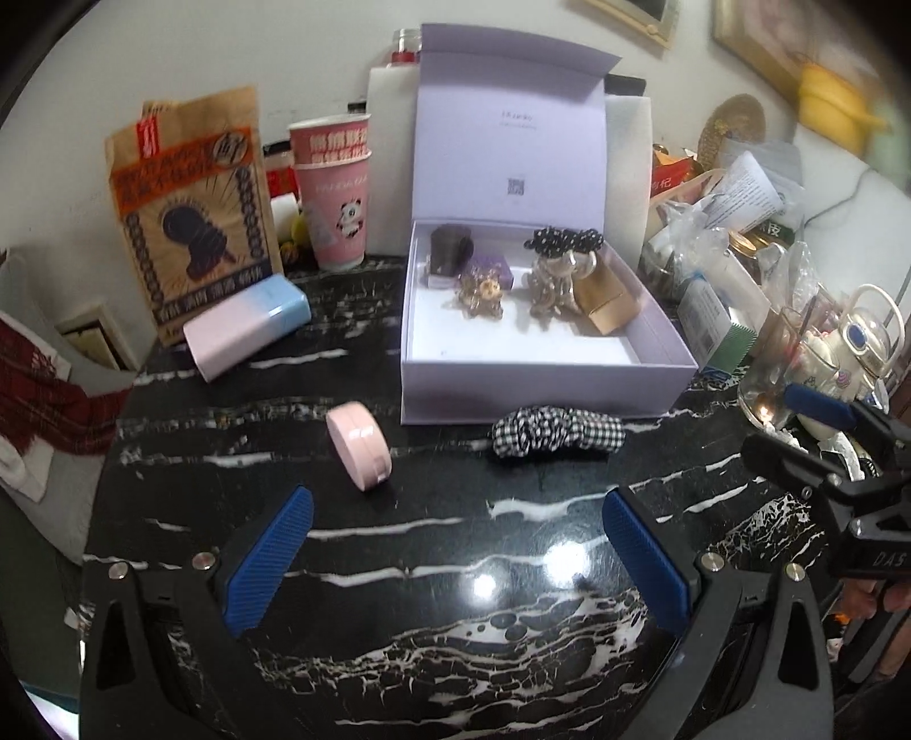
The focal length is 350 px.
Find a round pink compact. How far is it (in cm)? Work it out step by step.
Pixel: (356, 432)
Opposite edges: (341, 405), (380, 482)
Apparent size = √((380 − 341)² + (482 − 405)²) = 86 px
True size ≈ 4.8 cm
Distance from the camera = focal length × true size ÷ apparent size = 350 × 4.8 ÷ 86 = 19.5 cm
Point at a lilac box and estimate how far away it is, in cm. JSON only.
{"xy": [511, 134], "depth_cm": 31.3}
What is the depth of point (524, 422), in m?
0.21
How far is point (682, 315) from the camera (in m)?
0.36
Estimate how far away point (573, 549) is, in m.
0.19
